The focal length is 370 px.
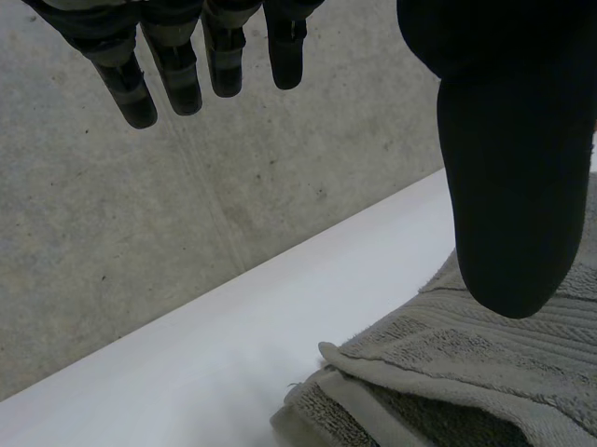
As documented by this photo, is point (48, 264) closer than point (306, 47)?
Yes

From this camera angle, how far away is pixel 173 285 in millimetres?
623

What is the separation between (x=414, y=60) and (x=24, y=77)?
771 mm

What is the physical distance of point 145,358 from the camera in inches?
19.16

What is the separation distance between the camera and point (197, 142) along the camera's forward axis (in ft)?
2.096

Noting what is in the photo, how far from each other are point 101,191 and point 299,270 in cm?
33.7

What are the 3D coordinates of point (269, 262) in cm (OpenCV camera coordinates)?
(-5.6, 6.6, 68.4)

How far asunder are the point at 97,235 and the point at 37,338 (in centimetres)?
17.2

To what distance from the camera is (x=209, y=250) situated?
65.0cm

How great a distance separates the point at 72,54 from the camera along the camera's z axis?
55.3 cm

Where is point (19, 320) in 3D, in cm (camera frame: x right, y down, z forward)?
(-40.7, 13.7, 52.7)

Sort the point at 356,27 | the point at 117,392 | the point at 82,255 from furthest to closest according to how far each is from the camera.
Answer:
the point at 356,27
the point at 82,255
the point at 117,392

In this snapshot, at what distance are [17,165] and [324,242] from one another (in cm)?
49.4

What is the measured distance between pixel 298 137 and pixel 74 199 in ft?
1.336

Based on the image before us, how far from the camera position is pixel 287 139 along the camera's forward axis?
71.6 centimetres

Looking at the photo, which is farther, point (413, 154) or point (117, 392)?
point (413, 154)

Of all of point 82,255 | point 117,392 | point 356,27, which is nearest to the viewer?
point 117,392

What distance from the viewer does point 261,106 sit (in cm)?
69.0

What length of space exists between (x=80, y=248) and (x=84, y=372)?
182mm

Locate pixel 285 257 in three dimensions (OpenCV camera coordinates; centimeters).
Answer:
(-2.5, 5.7, 67.3)

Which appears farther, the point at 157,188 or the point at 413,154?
the point at 413,154

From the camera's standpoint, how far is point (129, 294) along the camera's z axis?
1.943 feet

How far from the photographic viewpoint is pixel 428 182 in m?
0.813
